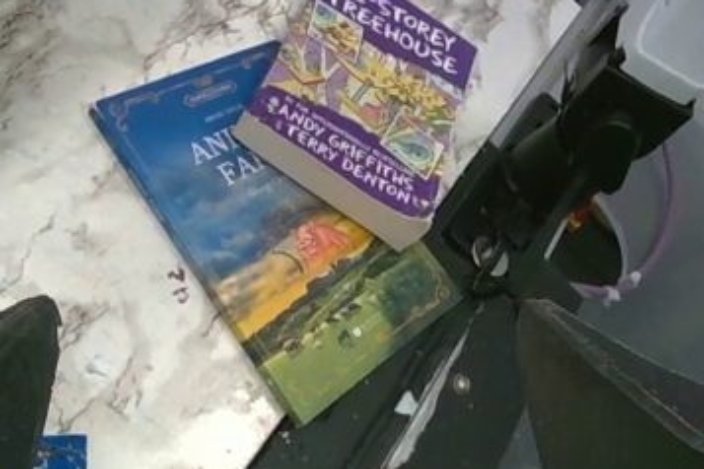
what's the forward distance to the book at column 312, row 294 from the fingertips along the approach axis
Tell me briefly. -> Roughly 6.7 in.
